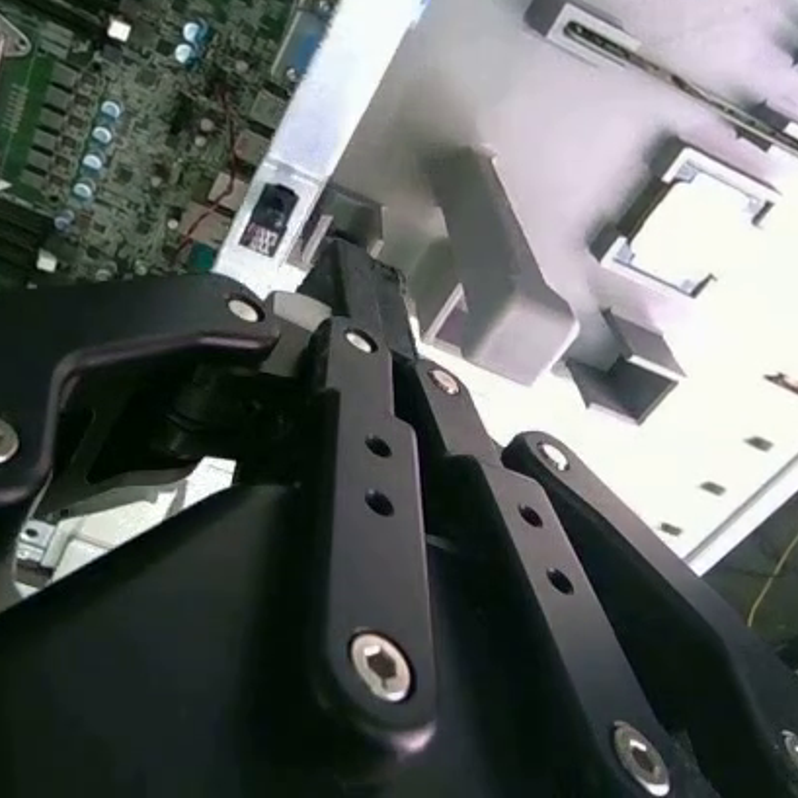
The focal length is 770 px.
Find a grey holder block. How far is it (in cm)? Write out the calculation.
Location: (646, 373)
Endpoints: (598, 409), (655, 332)
Apparent size = sqrt((655 - 598)^2 + (409 - 332)^2) = 96 px
Physical size ≈ 4.9 cm
Distance from the camera = focal length * physical size / apparent size = 770 * 4.9 / 96 = 39.3 cm
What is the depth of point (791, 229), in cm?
37.4
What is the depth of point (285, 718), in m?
0.06
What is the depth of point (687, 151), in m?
0.34
